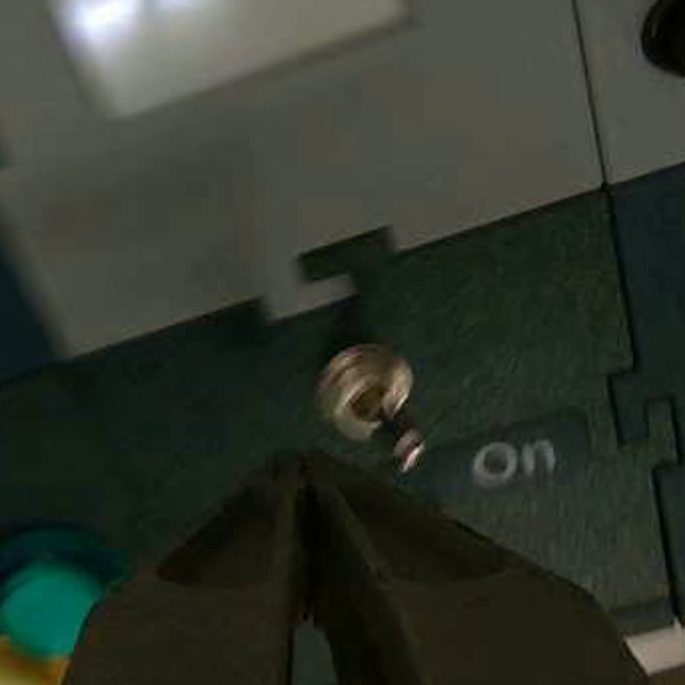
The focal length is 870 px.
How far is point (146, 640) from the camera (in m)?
0.078
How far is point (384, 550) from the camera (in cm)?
9.9
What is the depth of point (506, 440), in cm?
16.9
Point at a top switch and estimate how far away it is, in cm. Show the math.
Position in the image: (368, 394)
Edge pixels: (356, 439), (405, 359)
Apparent size = sqrt((405 - 356)**2 + (439 - 359)**2) = 94 px
Real size ~ 1.8 cm
Depth = focal length * real size / apparent size = 870 * 1.8 / 94 = 16.7 cm
